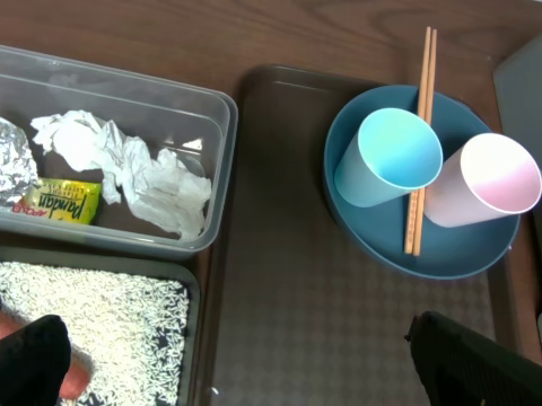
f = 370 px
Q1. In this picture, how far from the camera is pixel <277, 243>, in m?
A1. It's about 0.361 m away.

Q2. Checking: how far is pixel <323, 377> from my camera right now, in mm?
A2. About 329 mm.

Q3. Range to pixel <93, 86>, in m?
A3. 0.288 m from the camera.

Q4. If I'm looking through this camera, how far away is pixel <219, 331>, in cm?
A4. Around 32.2 cm.

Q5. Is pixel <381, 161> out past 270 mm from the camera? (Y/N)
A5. Y

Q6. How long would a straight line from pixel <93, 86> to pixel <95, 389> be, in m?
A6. Approximately 0.248 m.

